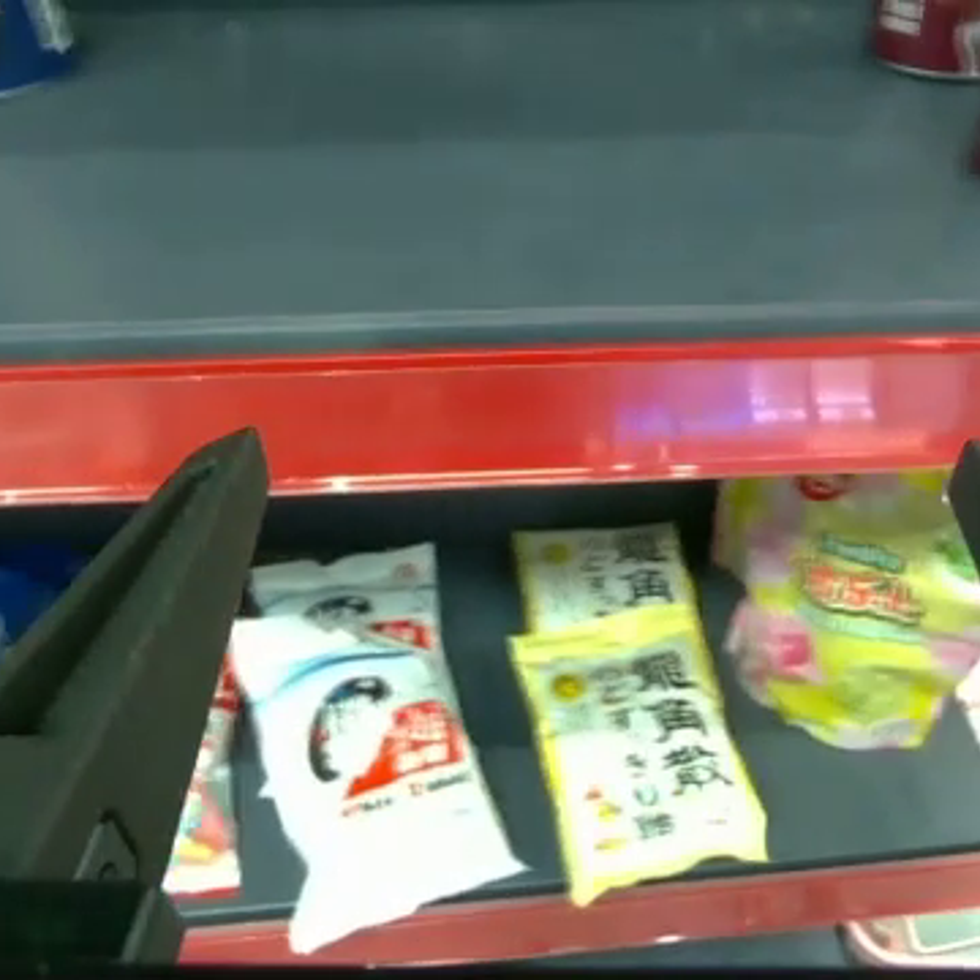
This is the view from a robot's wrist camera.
From end to end, how long is the yellow packet at (654, 801)? Tell me briefly. Answer: I'd say 18.2 cm.
Before the grasp: does the white packet at (377, 790) fit within a 27 cm grip aperture? Answer: Yes.
In this image, is the yellow packet at (654, 801) narrower than 30 cm? Answer: Yes.
Need the white packet at (377, 790)'s length. Tell me briefly. Answer: Approximately 19.4 cm.
